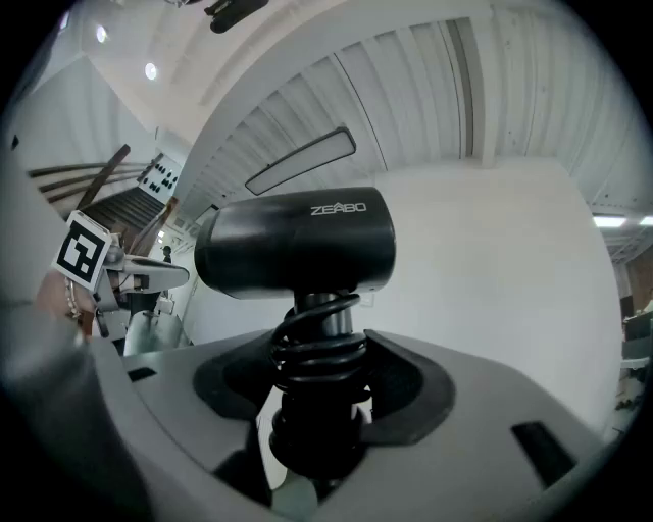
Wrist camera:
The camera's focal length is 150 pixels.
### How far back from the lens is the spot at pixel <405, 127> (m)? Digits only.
0.958

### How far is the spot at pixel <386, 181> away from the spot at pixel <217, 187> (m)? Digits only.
2.435

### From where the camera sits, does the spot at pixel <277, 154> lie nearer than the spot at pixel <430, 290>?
no

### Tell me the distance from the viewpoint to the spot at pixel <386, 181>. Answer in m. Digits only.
1.308

